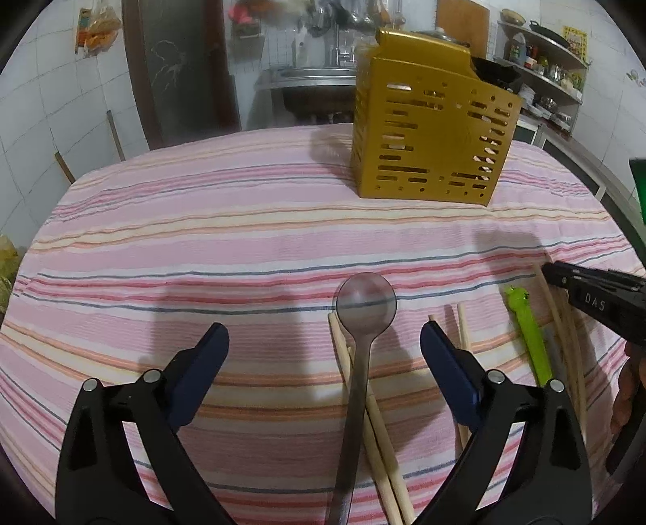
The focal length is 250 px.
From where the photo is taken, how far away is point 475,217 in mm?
210

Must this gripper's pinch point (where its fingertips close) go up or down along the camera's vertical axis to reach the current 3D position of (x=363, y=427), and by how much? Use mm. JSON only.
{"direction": "down", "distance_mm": 50}

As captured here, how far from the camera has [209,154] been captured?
28.7 cm

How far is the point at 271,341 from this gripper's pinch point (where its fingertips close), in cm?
3.3

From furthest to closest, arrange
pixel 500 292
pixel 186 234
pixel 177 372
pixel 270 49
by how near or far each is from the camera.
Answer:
pixel 270 49, pixel 186 234, pixel 500 292, pixel 177 372

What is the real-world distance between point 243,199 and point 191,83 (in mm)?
1425

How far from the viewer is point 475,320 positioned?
0.458 ft

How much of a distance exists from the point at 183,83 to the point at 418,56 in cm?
147.3

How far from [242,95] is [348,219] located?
139.4cm

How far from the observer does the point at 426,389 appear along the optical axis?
11.5 cm

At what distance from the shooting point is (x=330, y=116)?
3.068 ft

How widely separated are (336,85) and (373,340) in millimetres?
949

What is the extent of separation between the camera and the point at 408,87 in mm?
149

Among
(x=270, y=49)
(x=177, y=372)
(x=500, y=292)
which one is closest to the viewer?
(x=177, y=372)

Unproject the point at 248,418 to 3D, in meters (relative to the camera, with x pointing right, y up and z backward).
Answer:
(-0.038, -0.083, -0.105)

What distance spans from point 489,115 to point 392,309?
189 mm

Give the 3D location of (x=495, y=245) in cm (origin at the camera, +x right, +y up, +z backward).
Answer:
(15.3, 1.1, -18.3)

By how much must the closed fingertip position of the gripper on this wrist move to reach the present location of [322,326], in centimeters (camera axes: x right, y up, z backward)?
(0.0, -0.6, -1.1)

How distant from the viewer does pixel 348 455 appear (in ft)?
0.301

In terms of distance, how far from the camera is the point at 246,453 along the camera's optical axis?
9.2 centimetres

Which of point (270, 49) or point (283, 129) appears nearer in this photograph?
point (283, 129)

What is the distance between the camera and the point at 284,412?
0.109m

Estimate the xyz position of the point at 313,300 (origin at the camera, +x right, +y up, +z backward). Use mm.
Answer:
(-6, -27, -153)

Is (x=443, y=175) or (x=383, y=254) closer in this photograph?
(x=383, y=254)

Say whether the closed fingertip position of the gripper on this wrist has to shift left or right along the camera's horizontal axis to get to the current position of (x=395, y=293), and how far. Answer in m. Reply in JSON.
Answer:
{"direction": "right", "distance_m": 0.047}

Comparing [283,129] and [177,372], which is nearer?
[177,372]

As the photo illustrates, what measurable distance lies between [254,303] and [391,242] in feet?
0.358
